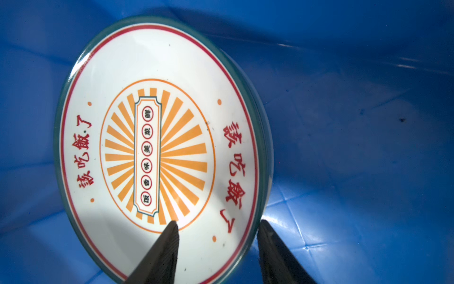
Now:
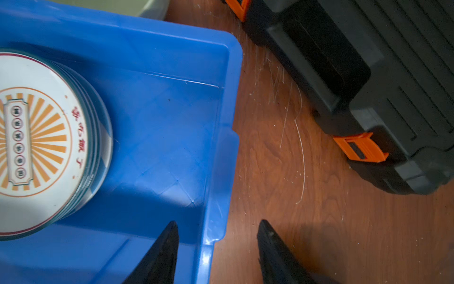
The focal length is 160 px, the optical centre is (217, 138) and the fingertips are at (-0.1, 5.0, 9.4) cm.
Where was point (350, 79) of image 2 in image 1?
out of view
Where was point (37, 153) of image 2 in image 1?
[165, 178]
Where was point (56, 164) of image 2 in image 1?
[188, 202]
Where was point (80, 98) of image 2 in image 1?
[252, 114]
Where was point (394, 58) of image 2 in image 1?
out of view
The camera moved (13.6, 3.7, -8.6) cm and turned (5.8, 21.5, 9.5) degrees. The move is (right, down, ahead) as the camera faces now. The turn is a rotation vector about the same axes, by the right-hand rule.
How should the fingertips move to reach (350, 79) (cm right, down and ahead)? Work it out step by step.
Match in image 1: out of view, so can't triangulate
Depth by eye: about 18.6 cm
Right of the camera: about 15.6 cm
Down from the camera: about -6.5 cm
Offset = (right, down, depth) - fingertips = (15.6, -6.5, 18.6) - (-0.1, 5.0, 9.4) = (15.7, -11.5, 9.2) cm
Between the fingers? no
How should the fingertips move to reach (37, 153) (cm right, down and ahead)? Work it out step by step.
Match in image 1: (165, 178)
Lens distortion: small
Without the rotation = (165, 178) rotated by (-5.8, -21.5, -9.5) degrees = (93, 223)
Shift in y = 223 - 153 = 70 px
Pixels from centre = 223 - 138 = 85 px
Depth = (focal length * move down - pixels from centre * move ahead) / shift = (160 * 3.7 - 85 * (-8.6)) / 70 = (592 - (-731)) / 70 = 1323 / 70 = 18.9 cm
Right of the camera: about -21.5 cm
Down from the camera: about 1.7 cm
Offset = (right, down, depth) - fingertips = (-21.5, 1.7, 18.9) - (-0.1, 5.0, 9.4) = (-21.4, -3.3, 9.5) cm
Between the fingers? no
